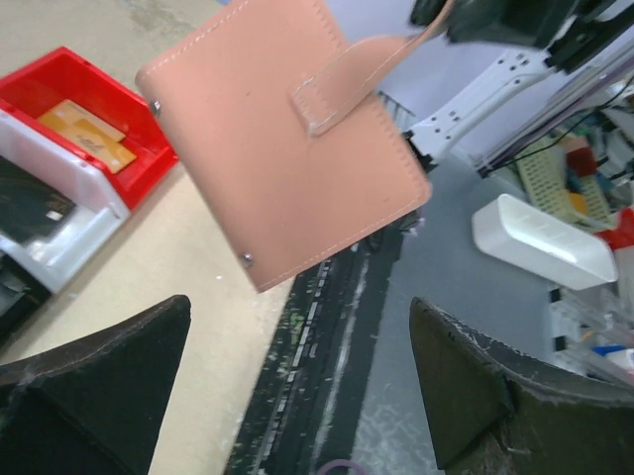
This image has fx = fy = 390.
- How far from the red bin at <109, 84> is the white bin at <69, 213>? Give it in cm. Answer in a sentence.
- The distance is about 16.7 centimetres.
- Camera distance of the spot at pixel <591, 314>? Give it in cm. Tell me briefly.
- Maybe 84.4 centimetres.
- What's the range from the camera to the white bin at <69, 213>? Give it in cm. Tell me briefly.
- Close to 44.9 centimetres.
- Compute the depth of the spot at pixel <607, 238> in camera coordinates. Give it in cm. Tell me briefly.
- About 276.3 centimetres from the camera.
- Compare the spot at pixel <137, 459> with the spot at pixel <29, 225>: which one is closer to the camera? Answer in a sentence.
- The spot at pixel <137, 459> sits closer.
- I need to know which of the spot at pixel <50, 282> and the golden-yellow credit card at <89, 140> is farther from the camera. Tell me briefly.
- Probably the golden-yellow credit card at <89, 140>.
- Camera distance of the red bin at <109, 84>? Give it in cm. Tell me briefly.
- 47.5 centimetres, roughly.
